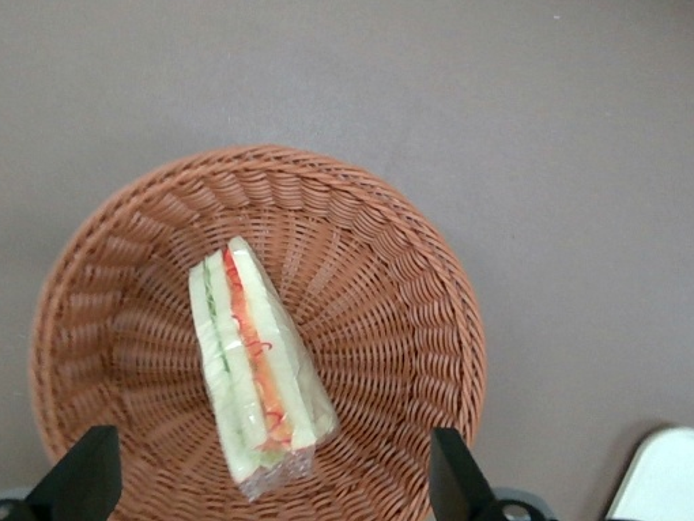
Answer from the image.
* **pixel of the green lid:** not visible
